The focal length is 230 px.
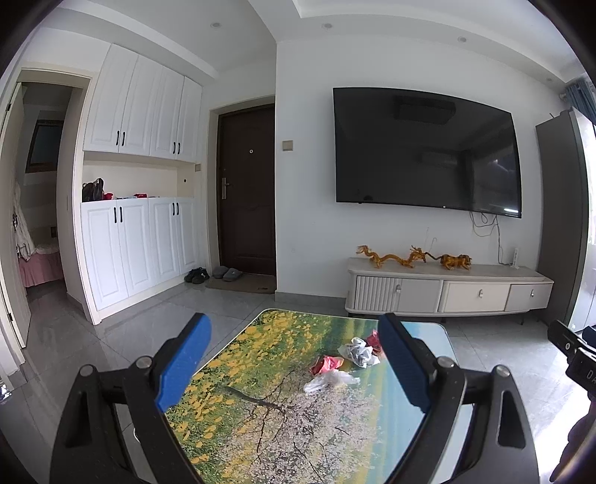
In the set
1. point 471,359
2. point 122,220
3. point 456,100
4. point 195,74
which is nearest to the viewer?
point 471,359

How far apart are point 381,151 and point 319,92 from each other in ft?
2.334

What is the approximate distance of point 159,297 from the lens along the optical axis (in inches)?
74.72

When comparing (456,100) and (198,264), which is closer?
(456,100)

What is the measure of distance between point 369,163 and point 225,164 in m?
1.770

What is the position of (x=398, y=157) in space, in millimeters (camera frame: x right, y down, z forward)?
(715, -641, 1366)

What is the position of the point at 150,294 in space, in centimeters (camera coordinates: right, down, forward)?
(-137.9, 41.8, 184.6)

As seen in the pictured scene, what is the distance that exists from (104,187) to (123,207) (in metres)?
0.328

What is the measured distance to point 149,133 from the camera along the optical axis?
63.33 inches

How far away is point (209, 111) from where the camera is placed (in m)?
2.200

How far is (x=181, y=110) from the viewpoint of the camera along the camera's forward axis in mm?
1908

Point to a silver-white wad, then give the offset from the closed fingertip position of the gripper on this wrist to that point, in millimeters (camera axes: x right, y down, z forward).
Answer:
(359, 351), offset (141, 185, 321)

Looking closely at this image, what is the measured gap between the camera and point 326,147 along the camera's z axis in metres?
1.565

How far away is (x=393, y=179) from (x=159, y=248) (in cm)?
211.4

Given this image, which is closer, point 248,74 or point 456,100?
point 456,100

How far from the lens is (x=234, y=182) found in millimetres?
2500

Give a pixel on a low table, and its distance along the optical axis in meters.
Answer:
[260, 372], 0.443 meters

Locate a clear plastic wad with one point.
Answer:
[329,380]

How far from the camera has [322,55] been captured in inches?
55.07

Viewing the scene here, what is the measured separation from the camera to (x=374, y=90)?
130.1 cm

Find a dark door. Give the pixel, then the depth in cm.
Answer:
(247, 190), 246.6 cm
